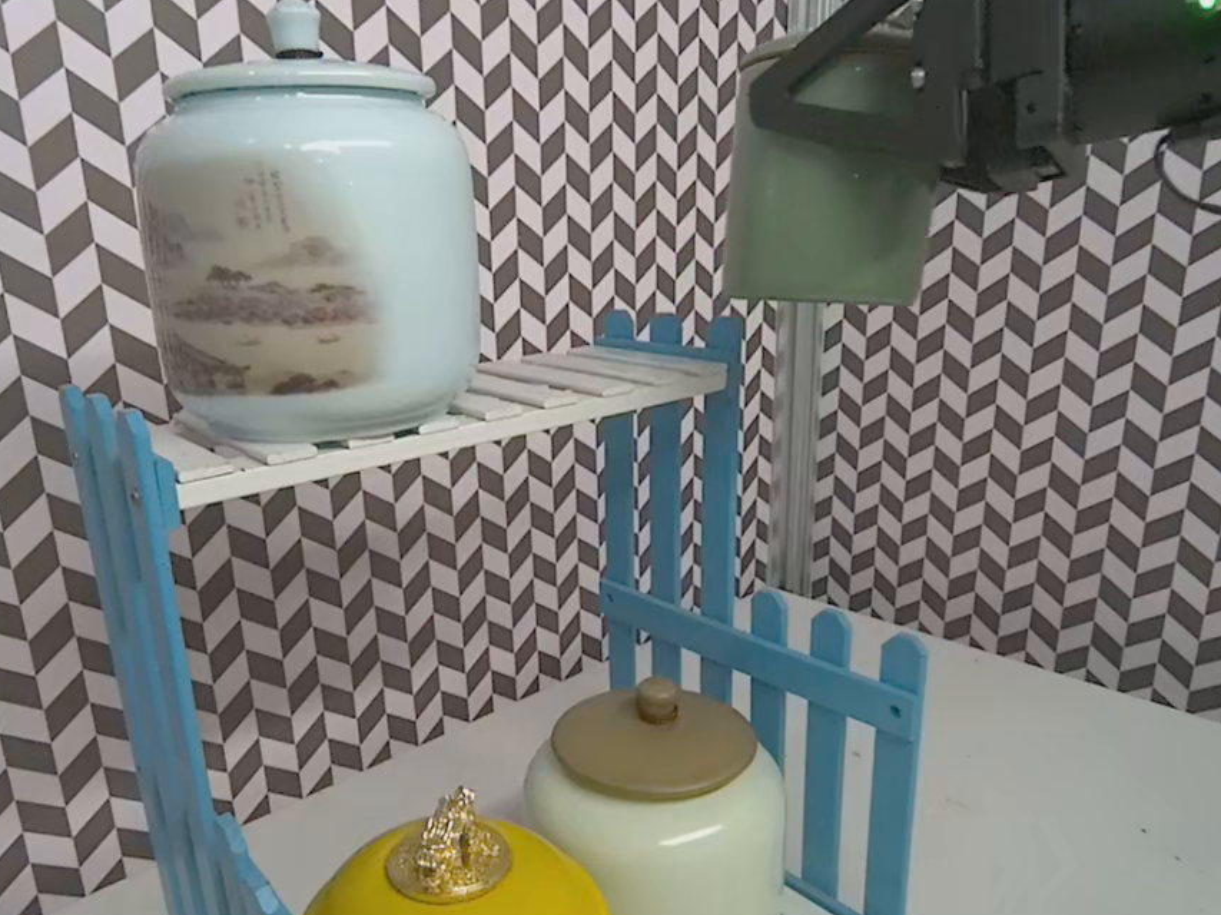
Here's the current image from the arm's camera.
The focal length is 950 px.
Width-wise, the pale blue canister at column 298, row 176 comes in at 12.0 cm.
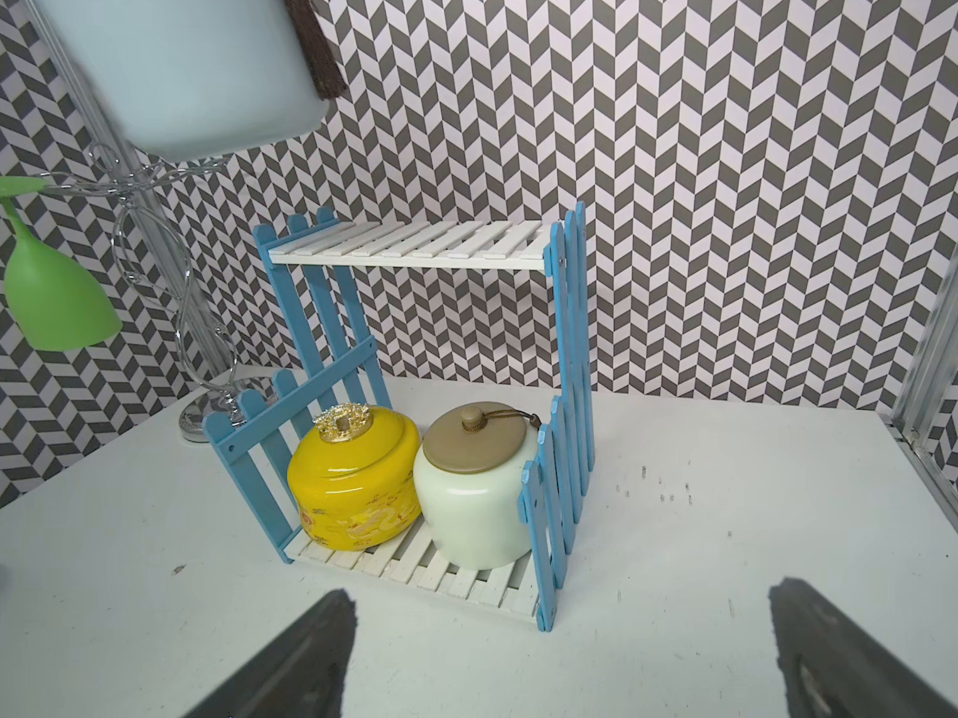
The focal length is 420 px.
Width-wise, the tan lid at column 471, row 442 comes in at 6.1 cm.
